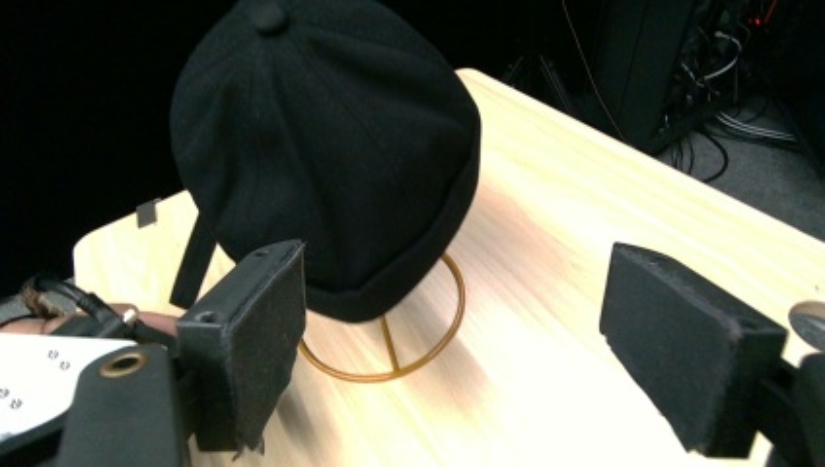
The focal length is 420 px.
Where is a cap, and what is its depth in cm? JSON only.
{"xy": [333, 137], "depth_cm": 18.8}
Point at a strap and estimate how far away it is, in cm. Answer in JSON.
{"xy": [197, 263], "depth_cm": 27.8}
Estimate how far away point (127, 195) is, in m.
1.125
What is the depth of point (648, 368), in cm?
8.2
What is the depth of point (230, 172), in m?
0.205
